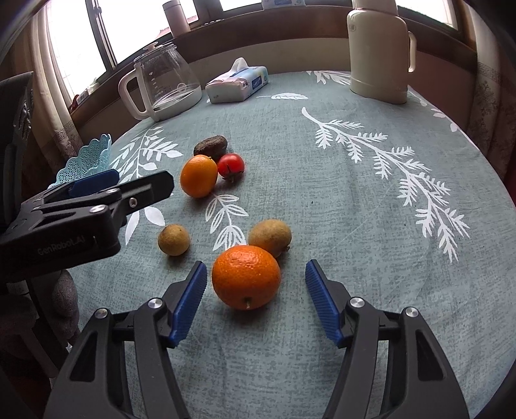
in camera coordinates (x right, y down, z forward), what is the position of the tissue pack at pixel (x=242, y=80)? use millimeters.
(-27, -264, 333)
